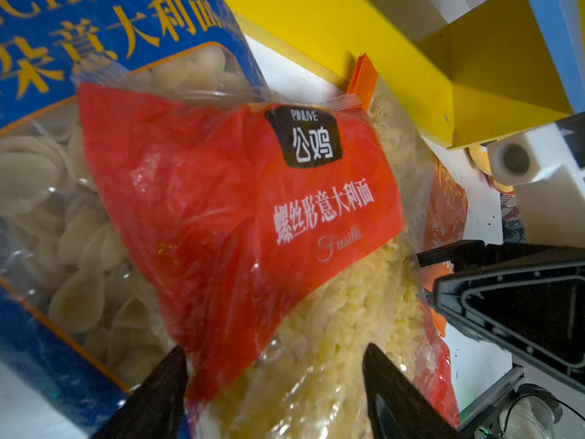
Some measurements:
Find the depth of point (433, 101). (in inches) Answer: 14.5 inches.
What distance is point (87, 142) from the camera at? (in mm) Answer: 71 millimeters.
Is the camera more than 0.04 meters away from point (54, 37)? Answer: Yes.
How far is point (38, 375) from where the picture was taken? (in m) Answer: 0.081 meters.
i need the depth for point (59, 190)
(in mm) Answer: 78 millimeters.
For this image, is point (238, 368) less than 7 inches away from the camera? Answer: Yes.
